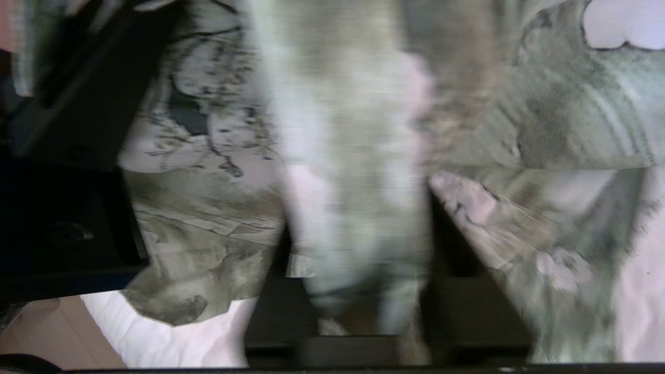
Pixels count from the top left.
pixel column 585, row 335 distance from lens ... 30.6 cm
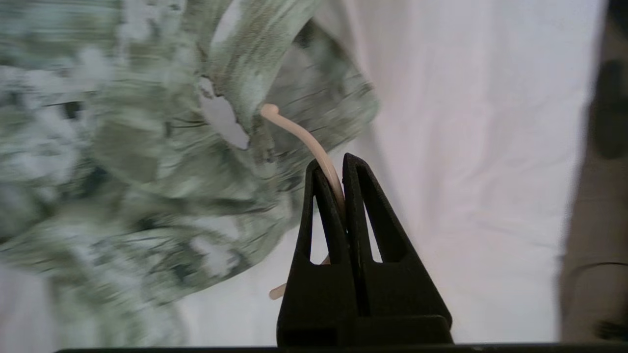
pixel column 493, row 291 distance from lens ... 33.8 cm
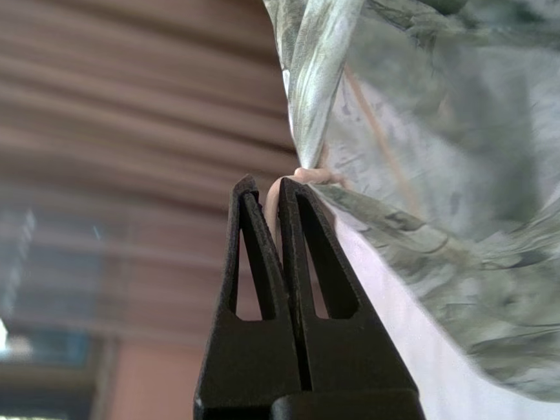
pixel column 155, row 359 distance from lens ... 134.5 cm
